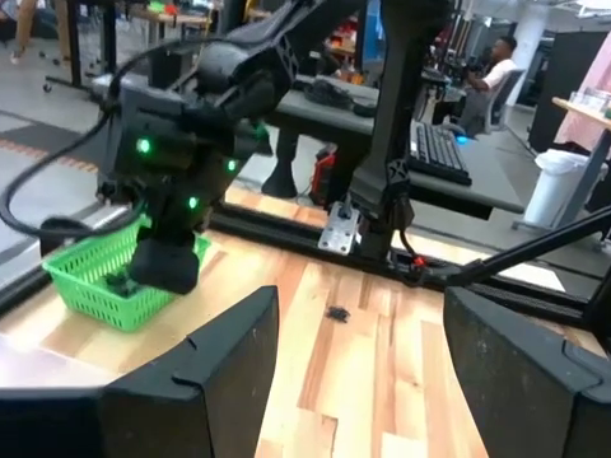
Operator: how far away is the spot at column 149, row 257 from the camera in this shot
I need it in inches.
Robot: 15.1 inches
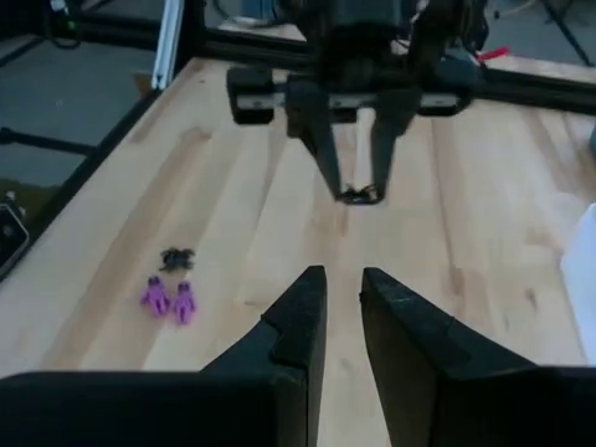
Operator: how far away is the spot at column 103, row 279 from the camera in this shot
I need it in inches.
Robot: 13.5 inches
